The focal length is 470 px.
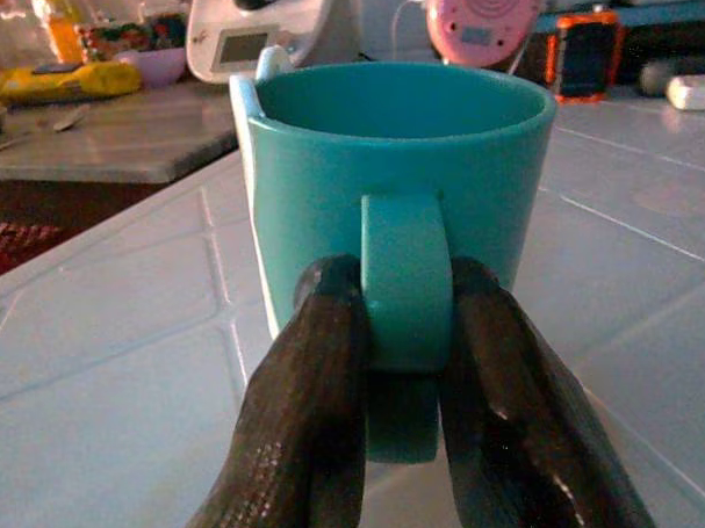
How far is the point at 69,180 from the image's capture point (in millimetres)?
482

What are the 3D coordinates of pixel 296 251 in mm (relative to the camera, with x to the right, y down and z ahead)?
(-13, -3, 108)

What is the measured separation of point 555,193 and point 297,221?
0.246 m

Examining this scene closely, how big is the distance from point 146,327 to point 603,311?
7.55 inches

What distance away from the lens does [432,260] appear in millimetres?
77

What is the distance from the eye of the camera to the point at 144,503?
0.426 feet

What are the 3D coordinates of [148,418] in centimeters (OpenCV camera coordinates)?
(-6.9, 5.2, 15.9)

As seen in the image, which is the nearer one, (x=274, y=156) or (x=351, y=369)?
(x=351, y=369)

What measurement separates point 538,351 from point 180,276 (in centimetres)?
21.3

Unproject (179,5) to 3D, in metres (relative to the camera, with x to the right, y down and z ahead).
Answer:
(-0.380, -0.569, 1.018)

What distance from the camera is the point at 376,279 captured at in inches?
2.97

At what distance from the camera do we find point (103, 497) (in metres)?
0.133

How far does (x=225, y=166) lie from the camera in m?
0.423

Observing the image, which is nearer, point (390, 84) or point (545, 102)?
point (545, 102)

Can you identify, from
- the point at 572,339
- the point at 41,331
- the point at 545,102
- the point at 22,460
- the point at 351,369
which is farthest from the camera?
the point at 41,331

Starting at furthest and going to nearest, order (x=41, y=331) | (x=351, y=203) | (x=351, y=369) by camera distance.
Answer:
(x=41, y=331), (x=351, y=203), (x=351, y=369)

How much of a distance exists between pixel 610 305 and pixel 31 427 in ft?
0.722

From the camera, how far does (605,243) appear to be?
23.7 cm

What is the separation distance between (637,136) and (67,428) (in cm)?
43.6

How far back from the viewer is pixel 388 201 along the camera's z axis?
0.288ft

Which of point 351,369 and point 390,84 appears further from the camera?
point 390,84

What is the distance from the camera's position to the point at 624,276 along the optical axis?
0.688 feet

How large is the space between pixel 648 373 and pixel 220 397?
0.479 feet
